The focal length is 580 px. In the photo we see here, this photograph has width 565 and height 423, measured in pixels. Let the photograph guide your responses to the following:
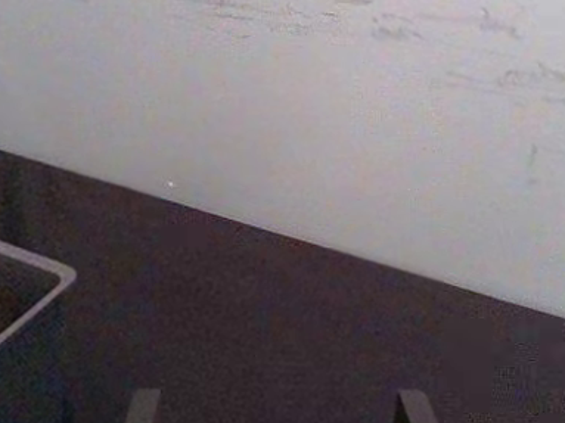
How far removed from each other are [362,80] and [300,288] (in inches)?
5.83

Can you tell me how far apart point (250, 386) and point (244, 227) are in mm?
164

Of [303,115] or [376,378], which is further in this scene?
[303,115]

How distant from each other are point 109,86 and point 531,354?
1.185 feet

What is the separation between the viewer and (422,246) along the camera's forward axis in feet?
1.444

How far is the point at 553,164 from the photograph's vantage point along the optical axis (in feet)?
1.285

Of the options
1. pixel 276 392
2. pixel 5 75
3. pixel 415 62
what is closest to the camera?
pixel 276 392

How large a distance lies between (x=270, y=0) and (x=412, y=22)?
95 mm

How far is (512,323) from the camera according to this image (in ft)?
1.325

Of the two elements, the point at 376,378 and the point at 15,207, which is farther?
the point at 15,207

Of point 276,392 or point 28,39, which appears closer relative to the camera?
point 276,392

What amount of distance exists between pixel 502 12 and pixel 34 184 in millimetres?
359

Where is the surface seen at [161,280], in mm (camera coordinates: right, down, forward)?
(-80, 46, 378)

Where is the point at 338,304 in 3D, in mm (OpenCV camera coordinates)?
(37, 62, 389)

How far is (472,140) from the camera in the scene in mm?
399

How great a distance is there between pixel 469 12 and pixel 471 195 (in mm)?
123

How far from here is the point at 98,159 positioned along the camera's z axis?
1.597 ft

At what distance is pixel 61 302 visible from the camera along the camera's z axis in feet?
0.526

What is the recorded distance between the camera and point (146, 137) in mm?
466

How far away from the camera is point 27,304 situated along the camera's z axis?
0.173 m

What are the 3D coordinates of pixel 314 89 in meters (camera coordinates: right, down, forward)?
(0.022, -0.086, 0.413)

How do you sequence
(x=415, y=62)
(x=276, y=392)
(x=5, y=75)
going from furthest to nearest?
(x=5, y=75), (x=415, y=62), (x=276, y=392)

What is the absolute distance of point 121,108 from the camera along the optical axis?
46.0cm
